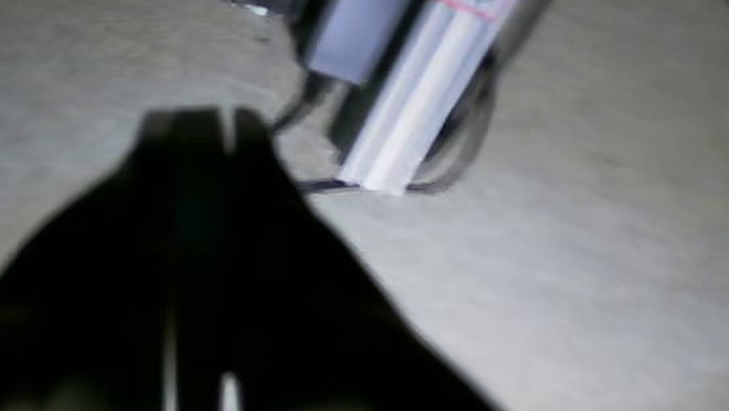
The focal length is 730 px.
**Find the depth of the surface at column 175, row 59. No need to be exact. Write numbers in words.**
twenty-six inches

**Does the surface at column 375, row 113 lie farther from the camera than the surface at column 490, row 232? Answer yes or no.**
no

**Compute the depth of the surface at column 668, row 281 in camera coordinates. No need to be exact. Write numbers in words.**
thirty-six inches

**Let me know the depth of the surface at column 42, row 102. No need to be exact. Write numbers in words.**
twenty-six inches

